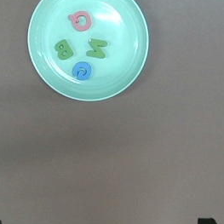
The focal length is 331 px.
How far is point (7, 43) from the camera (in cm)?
56.7
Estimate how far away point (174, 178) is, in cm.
61.7
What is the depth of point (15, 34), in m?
0.563
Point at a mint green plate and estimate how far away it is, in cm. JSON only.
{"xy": [125, 28], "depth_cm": 55.3}
